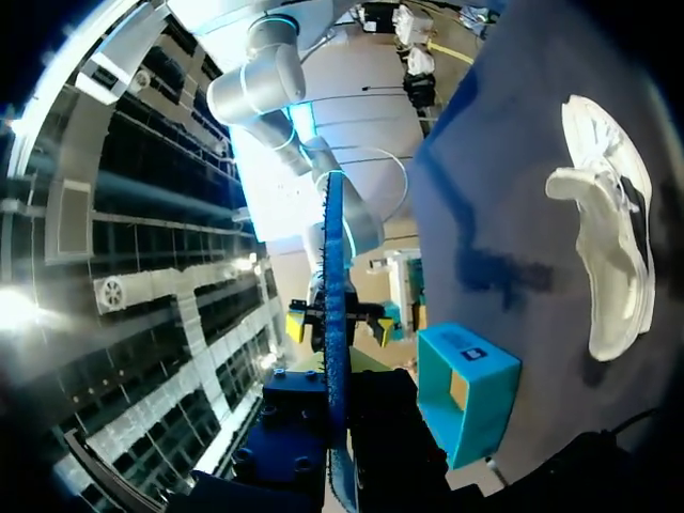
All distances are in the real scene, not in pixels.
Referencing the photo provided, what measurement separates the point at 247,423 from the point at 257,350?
2.099 meters

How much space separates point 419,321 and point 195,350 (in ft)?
13.497

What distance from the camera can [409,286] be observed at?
2060 mm

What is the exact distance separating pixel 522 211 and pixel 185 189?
17.099ft

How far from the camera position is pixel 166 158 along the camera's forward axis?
320.9cm

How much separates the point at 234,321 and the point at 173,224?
105.60 inches

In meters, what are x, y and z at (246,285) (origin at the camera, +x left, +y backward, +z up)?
(2.487, -5.646, -0.638)

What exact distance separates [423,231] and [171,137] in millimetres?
5198

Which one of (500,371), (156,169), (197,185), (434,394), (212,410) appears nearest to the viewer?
(500,371)

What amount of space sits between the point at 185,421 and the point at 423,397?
4.486 m

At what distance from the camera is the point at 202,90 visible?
12.296 ft

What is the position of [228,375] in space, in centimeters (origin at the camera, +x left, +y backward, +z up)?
(253.5, -421.9, -258.4)

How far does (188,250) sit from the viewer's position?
388.2cm

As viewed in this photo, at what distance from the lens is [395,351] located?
2.559 m

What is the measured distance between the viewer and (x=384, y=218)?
219.3 centimetres

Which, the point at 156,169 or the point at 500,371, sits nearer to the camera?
the point at 500,371

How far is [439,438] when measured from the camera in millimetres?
461

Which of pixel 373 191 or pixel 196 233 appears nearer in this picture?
pixel 373 191

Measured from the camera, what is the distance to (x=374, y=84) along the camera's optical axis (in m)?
1.895

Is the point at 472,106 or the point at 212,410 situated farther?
the point at 212,410

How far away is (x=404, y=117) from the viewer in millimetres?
1984

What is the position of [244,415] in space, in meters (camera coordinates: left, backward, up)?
(2.352, -4.263, -3.773)

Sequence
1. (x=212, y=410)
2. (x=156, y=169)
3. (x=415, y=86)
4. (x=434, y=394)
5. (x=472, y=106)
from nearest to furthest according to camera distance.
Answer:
(x=472, y=106) → (x=434, y=394) → (x=415, y=86) → (x=156, y=169) → (x=212, y=410)
